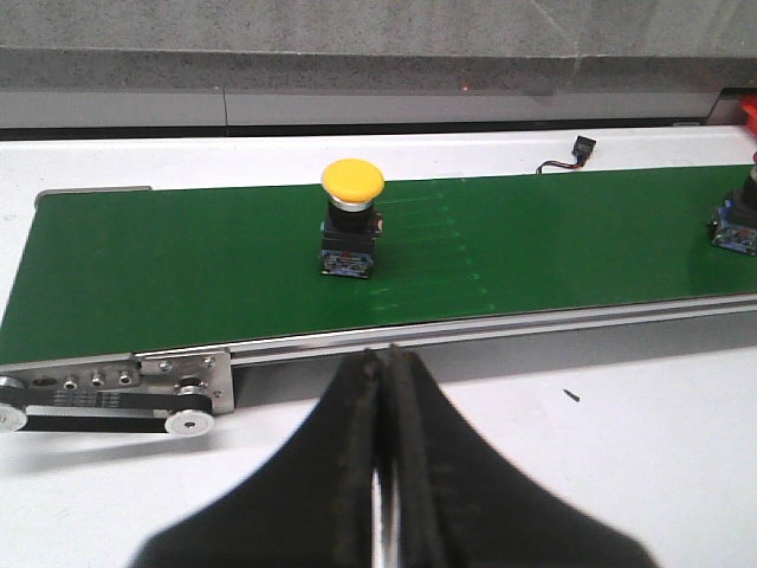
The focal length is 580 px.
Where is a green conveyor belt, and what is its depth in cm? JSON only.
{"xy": [135, 271], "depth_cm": 37.7}
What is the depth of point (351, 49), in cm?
57.6
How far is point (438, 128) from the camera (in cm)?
67.0
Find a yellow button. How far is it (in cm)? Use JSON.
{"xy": [353, 180], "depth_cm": 34.6}
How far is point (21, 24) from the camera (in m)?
0.54
